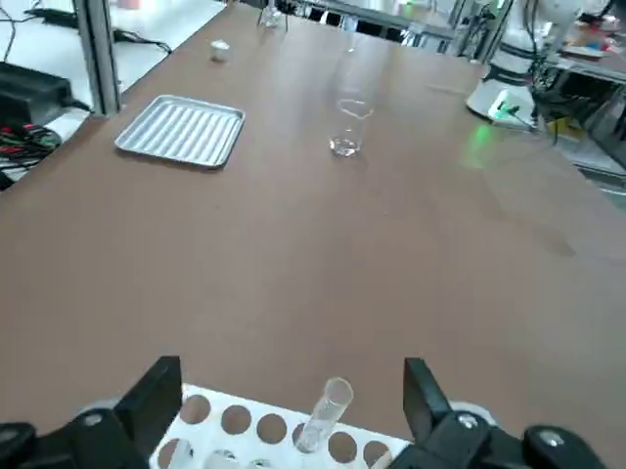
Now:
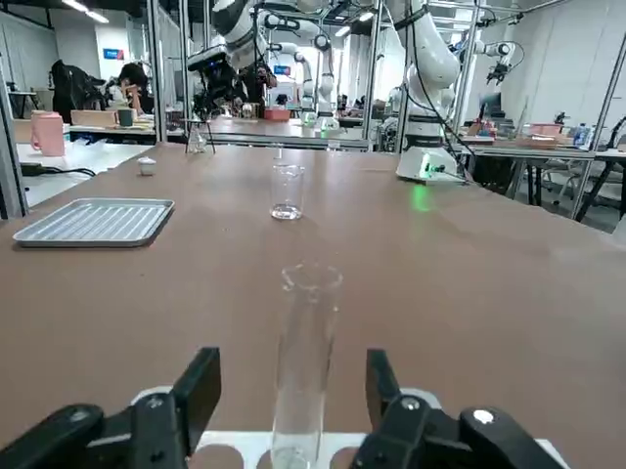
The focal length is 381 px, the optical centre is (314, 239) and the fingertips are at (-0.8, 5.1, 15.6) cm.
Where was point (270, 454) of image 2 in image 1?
[301, 428]
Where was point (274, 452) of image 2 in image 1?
[305, 428]
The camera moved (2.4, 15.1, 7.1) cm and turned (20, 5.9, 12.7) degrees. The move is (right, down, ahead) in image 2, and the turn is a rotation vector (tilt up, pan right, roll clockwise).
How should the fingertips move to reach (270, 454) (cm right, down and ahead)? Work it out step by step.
Match in image 1: (301, 428)
Lens distortion: small
Without the rotation = (301, 428) rotated by (-20, -5.9, -12.7) degrees = (324, 641)
Disparity in y = 641 - 454 = 187 px
Pixels from centre = 641 - 239 = 402 px
Depth = (focal length * move down - pixels from centre * move ahead) / disparity = (381 * 15.1 - 402 * 7.1) / 187 = (5753.1 - 2854.2) / 187 = 2898.9 / 187 = 15.5 cm
Right of the camera ≈ -1.8 cm
Down from the camera ≈ 8.9 cm
From the fingertips = (right, down, depth) - fingertips = (-1.8, 8.9, 15.5) - (-0.8, 5.1, 15.6) = (-1.0, 3.8, -0.1) cm
If I closed now, would that point be between the fingertips? no
